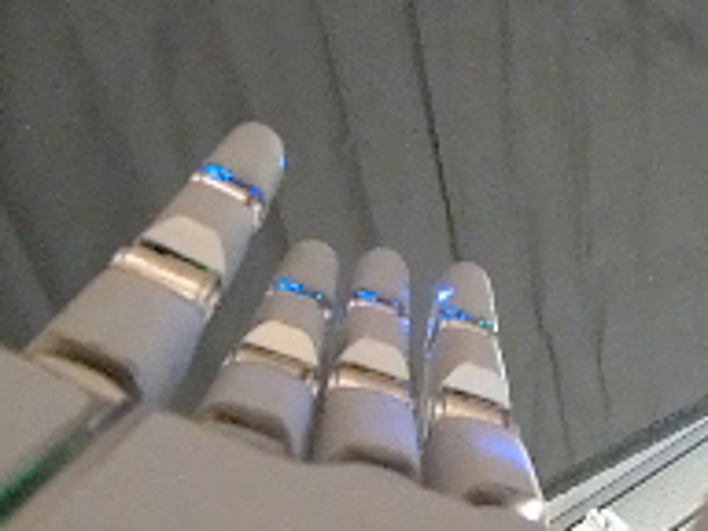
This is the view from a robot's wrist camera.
closer: the spot at (x=285, y=68) or the spot at (x=661, y=27): The spot at (x=285, y=68).
the spot at (x=507, y=138) camera distance: 0.871 m.
the spot at (x=285, y=68) → the spot at (x=75, y=212) length: 0.209 m.
depth to the spot at (x=665, y=90): 0.920 m.
